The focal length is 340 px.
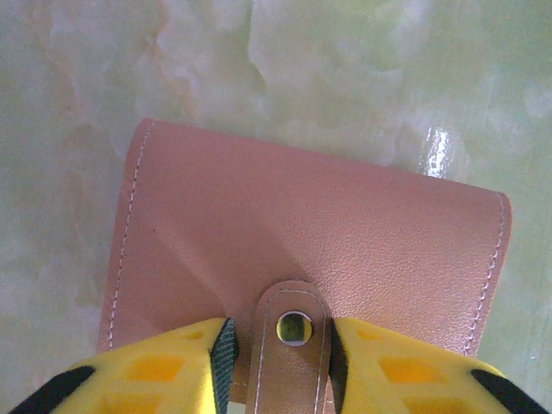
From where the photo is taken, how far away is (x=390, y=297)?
0.296ft

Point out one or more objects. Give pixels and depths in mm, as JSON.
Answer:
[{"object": "metal snap", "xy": [295, 328], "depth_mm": 86}, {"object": "card holder", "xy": [310, 233], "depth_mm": 89}]

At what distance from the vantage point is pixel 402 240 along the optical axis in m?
0.09

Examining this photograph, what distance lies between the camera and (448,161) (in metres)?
0.11

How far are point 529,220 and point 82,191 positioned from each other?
147 mm

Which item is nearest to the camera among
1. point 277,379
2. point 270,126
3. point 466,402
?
point 466,402

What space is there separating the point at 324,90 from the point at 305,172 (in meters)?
0.03

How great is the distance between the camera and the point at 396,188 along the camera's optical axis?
9.1cm

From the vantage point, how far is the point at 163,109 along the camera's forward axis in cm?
10.6

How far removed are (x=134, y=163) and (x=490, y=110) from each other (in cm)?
11.3

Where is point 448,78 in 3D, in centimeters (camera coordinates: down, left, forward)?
(-4.2, -5.7, 11.1)

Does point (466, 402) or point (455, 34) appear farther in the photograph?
point (455, 34)

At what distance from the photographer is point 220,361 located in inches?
3.02

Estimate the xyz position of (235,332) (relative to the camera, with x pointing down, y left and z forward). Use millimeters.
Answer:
(34, 11, 91)

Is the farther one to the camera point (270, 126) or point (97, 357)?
point (270, 126)

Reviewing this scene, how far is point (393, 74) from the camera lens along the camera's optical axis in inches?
4.33

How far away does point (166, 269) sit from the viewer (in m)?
0.09

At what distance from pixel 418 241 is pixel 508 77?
0.07 m
